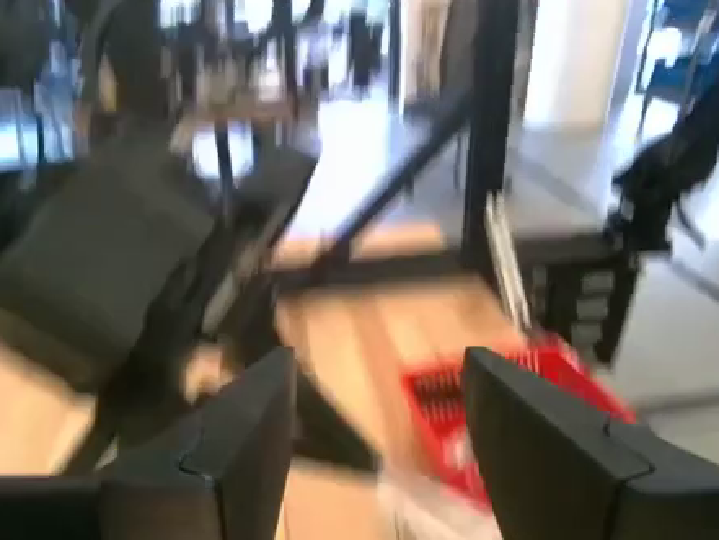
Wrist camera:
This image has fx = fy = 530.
(1) Who's farther from the camera here, point x=553, y=84 or point x=85, y=438?
Solution: point x=553, y=84
(2) Point x=470, y=263 and point x=656, y=15: which of them is farther from the lens?
Solution: point x=656, y=15
(3) For this image, determine the depth of point x=677, y=289. Answer in feet. A rough figure will do. Leave out the unit.
Solution: 7
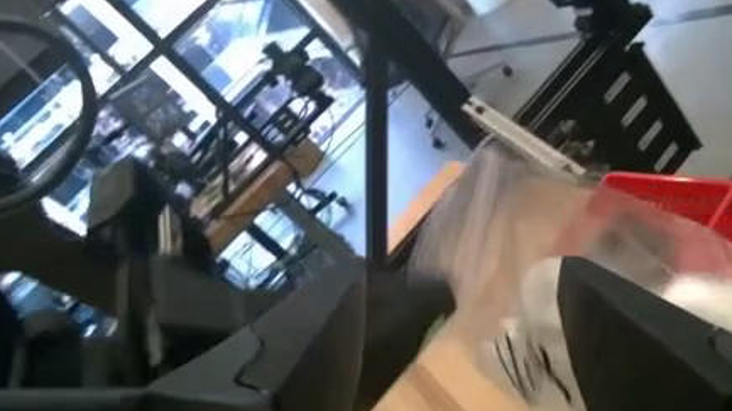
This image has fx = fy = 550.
(4) Who's farther from the camera here, point x=577, y=361 or point x=533, y=51?
Solution: point x=533, y=51
(5) Point x=247, y=163 and point x=514, y=0: which of them is farther from the lens?
Solution: point x=514, y=0
(6) For this image, determine the depth of point x=381, y=261. Answer in feet. A rough figure will do. Leave out the unit.
Solution: 2
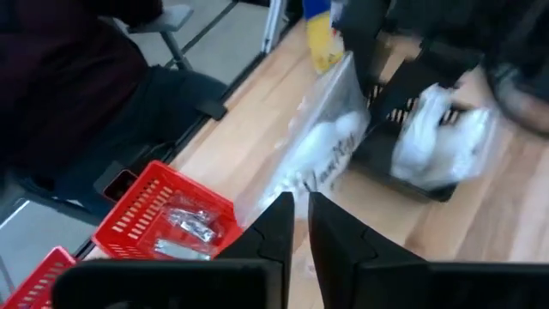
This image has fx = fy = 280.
(7) Who's farther from the camera here, point x=14, y=279 or point x=400, y=112?
Solution: point x=14, y=279
(8) Point x=358, y=211 and point x=467, y=169: which of them is farther from the lens?
Solution: point x=358, y=211
(9) For this image, determine the depth of point x=26, y=232. Answer in feet. A rough figure will do. Leave out the unit.
Solution: 5
